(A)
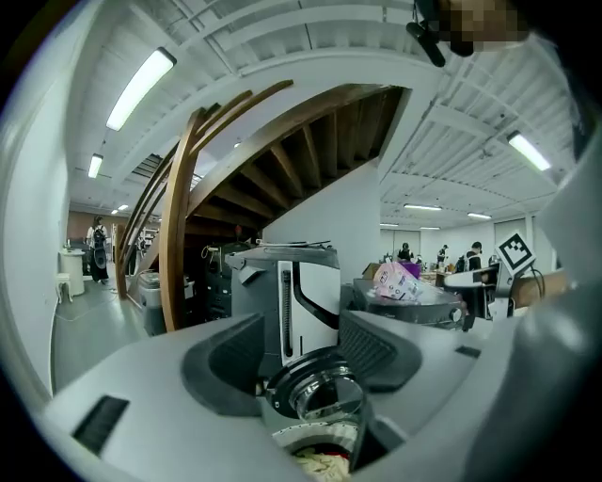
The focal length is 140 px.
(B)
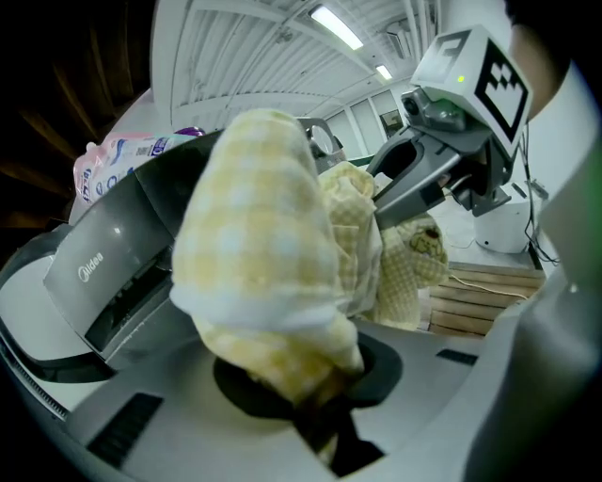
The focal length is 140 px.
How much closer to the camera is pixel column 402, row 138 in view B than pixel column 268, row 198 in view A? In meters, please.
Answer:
1.492 metres
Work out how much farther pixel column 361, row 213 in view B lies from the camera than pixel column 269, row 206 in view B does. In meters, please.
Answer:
About 0.057 metres
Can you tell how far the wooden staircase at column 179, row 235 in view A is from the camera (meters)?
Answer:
About 0.915 metres
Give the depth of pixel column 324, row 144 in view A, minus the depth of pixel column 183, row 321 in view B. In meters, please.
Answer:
1.092 metres
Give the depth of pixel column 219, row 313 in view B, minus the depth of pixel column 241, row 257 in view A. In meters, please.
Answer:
-0.703 metres
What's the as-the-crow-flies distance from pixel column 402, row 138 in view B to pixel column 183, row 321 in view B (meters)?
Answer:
About 0.303 metres
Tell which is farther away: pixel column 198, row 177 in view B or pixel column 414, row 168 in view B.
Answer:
Pixel column 198, row 177 in view B
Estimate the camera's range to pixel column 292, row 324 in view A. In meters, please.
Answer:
About 0.703 metres
